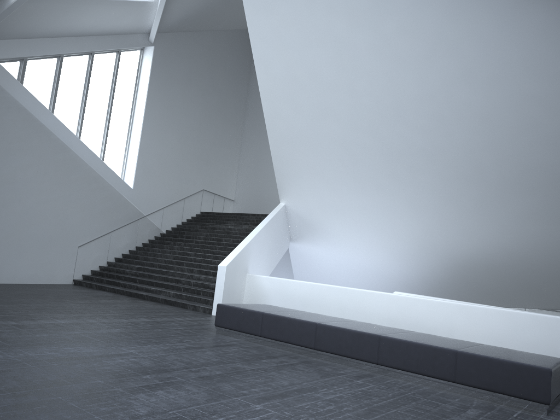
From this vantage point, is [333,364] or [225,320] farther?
[225,320]

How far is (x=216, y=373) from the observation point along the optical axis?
6116mm

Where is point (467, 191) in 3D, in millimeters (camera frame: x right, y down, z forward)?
(4599, -462, 11874)

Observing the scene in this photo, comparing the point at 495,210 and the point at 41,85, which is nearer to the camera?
the point at 495,210

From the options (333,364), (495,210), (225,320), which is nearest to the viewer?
(333,364)

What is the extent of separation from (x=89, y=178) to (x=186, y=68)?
7669mm

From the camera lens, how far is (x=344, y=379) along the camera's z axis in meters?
6.66

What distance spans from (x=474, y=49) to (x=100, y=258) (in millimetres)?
13965

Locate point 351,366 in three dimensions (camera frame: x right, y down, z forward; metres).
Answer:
(1.12, 2.44, 7.58)

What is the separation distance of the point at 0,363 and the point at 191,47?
62.2ft

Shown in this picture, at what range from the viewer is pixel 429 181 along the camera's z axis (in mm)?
12485

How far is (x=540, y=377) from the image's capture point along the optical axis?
6008 millimetres

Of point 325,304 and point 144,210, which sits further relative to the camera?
point 144,210

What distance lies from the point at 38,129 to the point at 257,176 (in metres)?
13.0

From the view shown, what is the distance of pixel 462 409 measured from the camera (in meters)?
5.78

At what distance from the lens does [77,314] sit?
975cm

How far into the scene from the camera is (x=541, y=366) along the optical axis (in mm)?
6099

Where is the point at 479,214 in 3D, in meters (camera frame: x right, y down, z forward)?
(4.99, 0.10, 12.14)

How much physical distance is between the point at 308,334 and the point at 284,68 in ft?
25.5

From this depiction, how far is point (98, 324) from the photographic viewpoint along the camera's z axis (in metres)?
8.80

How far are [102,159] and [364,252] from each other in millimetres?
10144

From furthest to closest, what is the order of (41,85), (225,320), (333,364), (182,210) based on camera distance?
(182,210) → (41,85) → (225,320) → (333,364)

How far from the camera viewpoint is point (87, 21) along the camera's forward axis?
1521cm
